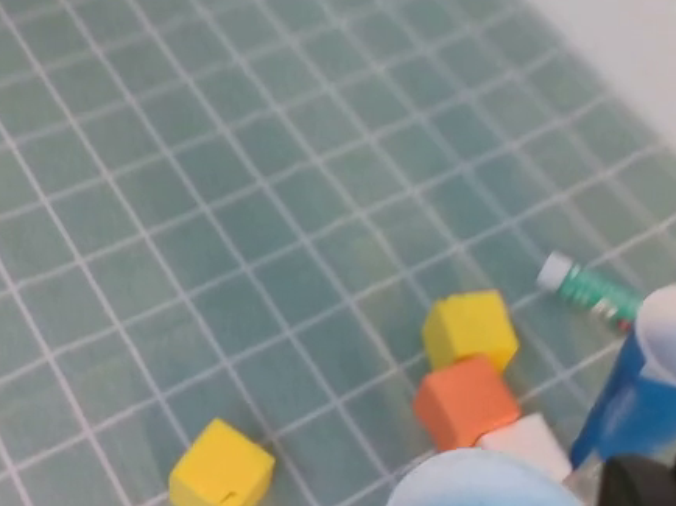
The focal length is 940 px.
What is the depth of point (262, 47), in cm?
60.4
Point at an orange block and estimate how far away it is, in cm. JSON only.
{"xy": [461, 402], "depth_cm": 44.5}
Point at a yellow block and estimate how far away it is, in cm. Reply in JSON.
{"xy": [220, 480], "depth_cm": 41.5}
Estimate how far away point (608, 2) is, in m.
0.592
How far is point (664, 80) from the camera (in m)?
0.576
